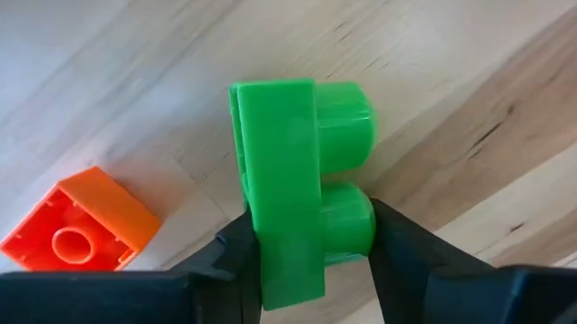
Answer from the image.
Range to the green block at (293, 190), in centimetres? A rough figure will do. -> 8
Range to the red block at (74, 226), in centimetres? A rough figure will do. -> 9
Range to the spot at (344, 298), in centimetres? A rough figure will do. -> 12
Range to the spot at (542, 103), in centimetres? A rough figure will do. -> 10
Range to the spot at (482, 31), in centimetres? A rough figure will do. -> 9
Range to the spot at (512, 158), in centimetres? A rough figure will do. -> 11
